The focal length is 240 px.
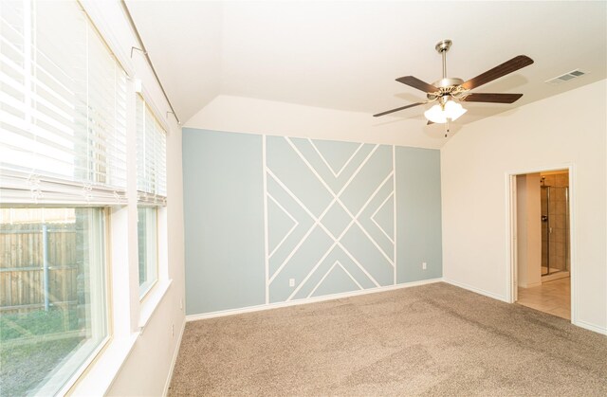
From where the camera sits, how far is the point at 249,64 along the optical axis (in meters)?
2.30

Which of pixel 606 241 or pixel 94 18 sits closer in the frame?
pixel 94 18

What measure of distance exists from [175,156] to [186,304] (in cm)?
198

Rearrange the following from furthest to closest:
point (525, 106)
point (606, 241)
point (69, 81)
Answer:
point (525, 106) > point (606, 241) > point (69, 81)

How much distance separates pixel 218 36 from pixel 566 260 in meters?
7.38

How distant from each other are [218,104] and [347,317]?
3327mm

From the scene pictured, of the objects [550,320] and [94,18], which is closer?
[94,18]

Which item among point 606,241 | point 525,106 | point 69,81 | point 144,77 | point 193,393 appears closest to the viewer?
point 69,81

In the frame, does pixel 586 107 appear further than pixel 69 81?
Yes

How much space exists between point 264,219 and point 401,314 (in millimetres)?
2408

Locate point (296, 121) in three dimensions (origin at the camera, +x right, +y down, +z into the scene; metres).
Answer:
(-0.10, -1.13, 3.47)

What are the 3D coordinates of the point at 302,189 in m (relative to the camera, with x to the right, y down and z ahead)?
(-0.02, -0.14, 3.82)

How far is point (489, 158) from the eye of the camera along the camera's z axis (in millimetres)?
3926

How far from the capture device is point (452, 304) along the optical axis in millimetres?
3621

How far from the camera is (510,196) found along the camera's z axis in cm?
369

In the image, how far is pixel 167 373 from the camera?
204cm

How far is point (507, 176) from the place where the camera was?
3.70 meters

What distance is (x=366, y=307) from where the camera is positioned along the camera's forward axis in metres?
3.59

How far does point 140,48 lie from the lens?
55.8 inches

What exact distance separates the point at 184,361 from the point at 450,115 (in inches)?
132

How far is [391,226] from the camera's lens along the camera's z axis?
4.39 meters

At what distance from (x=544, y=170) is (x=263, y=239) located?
411 centimetres

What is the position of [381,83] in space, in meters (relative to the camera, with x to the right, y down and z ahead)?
(0.90, -1.32, 2.72)
